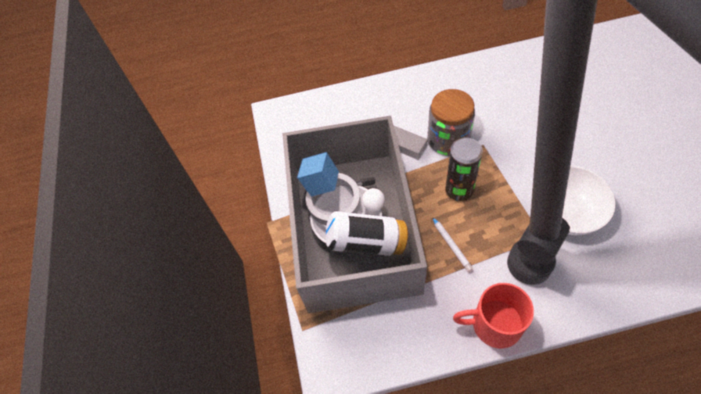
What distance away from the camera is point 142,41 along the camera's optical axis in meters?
2.397

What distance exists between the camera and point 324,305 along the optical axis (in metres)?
0.874

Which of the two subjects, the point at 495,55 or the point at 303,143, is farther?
the point at 495,55

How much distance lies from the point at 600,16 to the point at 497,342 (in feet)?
6.334

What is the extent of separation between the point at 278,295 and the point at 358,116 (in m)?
0.821

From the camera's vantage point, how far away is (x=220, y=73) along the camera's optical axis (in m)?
2.254

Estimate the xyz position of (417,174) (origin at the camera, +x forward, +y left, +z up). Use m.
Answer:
(1.022, -0.130, 0.043)

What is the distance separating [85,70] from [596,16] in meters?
2.122

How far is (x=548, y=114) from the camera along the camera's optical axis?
58.5cm

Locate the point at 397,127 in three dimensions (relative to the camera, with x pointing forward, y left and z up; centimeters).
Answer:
(105.7, -9.5, 14.1)

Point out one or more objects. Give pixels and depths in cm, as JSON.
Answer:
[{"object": "ball", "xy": [373, 199], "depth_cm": 91.2}, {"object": "box", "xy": [410, 143], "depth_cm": 103.4}, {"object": "jar", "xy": [450, 119], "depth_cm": 94.9}, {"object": "mug", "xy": [501, 314], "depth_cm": 86.8}]

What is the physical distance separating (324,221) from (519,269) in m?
0.337

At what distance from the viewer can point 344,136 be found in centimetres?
97.1

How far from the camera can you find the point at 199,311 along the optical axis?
113.1cm

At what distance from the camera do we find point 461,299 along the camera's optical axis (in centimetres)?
89.0

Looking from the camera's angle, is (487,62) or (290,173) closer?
(290,173)

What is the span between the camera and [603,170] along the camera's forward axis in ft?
3.267
